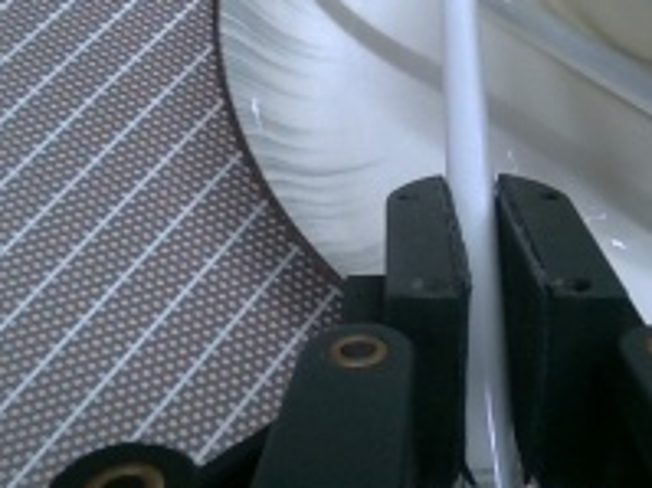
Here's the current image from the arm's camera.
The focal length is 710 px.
<question>Are the camera and the point at <640, 185> separated by more than 9 inches? Answer yes or no.</question>
<answer>no</answer>
<question>From where this photo was taken, how far away is the point at <208, 145>? No need to be exact. Say it as you would aloud.</question>
<answer>seven inches</answer>
<question>Let me know the depth of the point at <103, 99>. No need to be exact. Say it as you would aloud.</question>
<answer>seven inches</answer>
<question>Distance of the point at <93, 388> from the lens? No need to be exact. Say it as you would aloud.</question>
<answer>six inches</answer>
<question>Given the point at <414, 338> and the point at <273, 50>, return the one closer to the camera.</question>
<answer>the point at <414, 338></answer>
<question>What distance is the point at <11, 171> from the camera at? No need to be exact. Say it as you would aloud.</question>
<answer>seven inches</answer>
<question>dist the point at <11, 171> to the point at <273, 50>? No need to be exact. Say it as you would aloud.</question>
<answer>three inches</answer>
